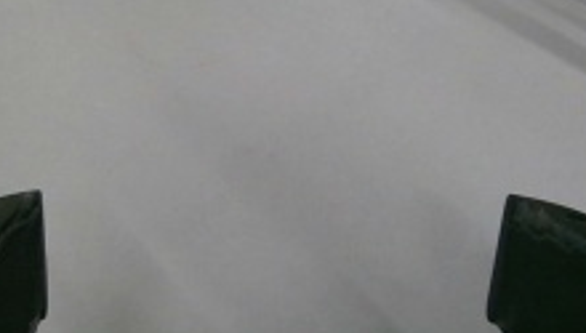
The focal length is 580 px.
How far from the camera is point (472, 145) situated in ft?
0.49

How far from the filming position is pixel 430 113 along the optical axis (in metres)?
0.16

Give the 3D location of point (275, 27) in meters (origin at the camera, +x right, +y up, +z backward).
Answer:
(-0.006, 0.041, -0.175)

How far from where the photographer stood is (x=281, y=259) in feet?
0.42

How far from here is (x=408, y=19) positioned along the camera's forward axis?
0.586ft

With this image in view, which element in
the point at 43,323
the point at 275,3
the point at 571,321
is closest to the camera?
the point at 571,321

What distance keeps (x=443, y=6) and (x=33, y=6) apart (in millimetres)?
129

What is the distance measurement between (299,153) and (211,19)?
0.06 meters

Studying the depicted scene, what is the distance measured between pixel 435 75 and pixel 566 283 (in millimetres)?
93

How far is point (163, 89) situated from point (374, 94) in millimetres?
57

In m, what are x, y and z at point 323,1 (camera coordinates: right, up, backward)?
(0.009, 0.051, -0.183)

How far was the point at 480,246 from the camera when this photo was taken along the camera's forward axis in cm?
13.3

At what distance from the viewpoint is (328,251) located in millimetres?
130

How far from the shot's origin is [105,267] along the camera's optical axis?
12.5 cm

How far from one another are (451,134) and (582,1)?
0.231ft

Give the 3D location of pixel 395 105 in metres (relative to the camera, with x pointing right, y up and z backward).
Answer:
(0.026, 0.016, -0.158)

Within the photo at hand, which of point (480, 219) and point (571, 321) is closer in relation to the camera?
point (571, 321)

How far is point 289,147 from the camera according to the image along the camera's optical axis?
0.15 meters

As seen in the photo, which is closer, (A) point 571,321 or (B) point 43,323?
(A) point 571,321

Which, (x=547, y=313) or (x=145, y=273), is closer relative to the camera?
(x=547, y=313)

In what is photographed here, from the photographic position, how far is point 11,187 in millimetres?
137

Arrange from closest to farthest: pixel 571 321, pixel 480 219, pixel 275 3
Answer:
pixel 571 321 → pixel 480 219 → pixel 275 3

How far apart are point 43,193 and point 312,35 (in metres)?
0.09
